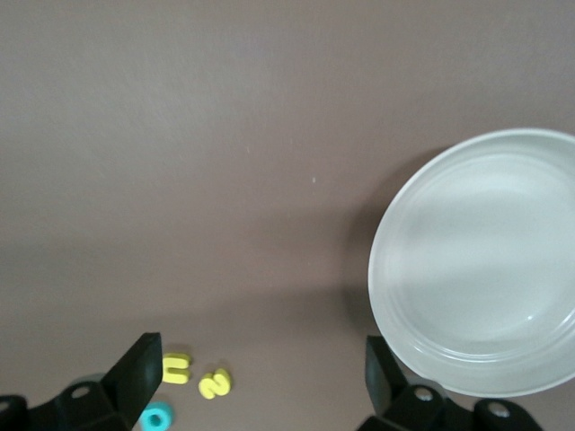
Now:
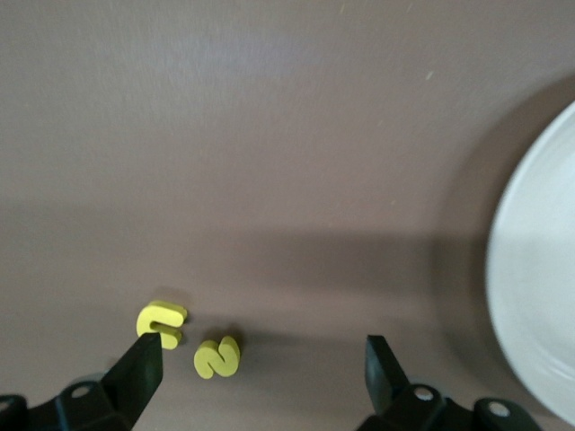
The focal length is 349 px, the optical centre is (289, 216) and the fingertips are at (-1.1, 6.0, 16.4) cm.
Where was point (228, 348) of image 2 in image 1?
[220, 376]
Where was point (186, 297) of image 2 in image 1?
[187, 347]
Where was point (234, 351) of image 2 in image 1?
[225, 377]
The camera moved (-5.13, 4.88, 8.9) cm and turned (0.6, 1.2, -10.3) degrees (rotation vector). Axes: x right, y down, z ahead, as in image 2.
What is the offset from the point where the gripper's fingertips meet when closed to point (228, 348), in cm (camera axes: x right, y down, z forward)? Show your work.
In image 1: (220, 376)
Lens distortion: small
Without the rotation = (220, 376) rotated by (-0.6, -1.2, 10.3) degrees = (184, 366)
Parallax in x = 184 − 228 = -44 px
Pixels from centre = 184 − 289 = -105 px
Depth = (focal length × move right − pixels from centre × move ahead) / parallax = (349 × (-5.13) − (-105) × 8.9) / (-44) = (-1790.37 − (-934.5)) / (-44) = -855.87 / (-44) = 19.5 cm
Right of the camera = (x − centre x) × depth / focal length = (228 − 289) × 19.5 / 349 = -3.4 cm
Down from the camera = (y − centre y) × depth / focal length = (348 − 216) × 19.5 / 349 = 7.4 cm
From the fingertips = (right, down, depth) − fingertips = (-3.4, 7.4, 19.5) − (-1.1, 6.0, 16.4) = (-2.3, 1.4, 3.1) cm
Between the fingers? no
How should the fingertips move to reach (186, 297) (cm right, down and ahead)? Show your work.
In image 1: (187, 347)
Lens distortion: small
Without the rotation = (187, 347) rotated by (-0.6, -1.2, 10.3) degrees = (156, 331)
Parallax in y = 331 − 297 = 34 px
Pixels from centre = 331 − 216 = 115 px
Depth = (focal length × move down − pixels from centre × move ahead) / parallax = (349 × 4.88 − 115 × 8.9) / 34 = (1703.12 − 1023.5) / 34 = 679.62 / 34 = 20.0 cm
Right of the camera = (x − centre x) × depth / focal length = (186 − 289) × 20.0 / 349 = -5.9 cm
Down from the camera = (y − centre y) × depth / focal length = (297 − 216) × 20.0 / 349 = 4.6 cm
From the fingertips = (right, down, depth) − fingertips = (-5.9, 4.6, 20.0) − (-1.1, 6.0, 16.4) = (-4.8, -1.4, 3.6) cm
Between the fingers? no
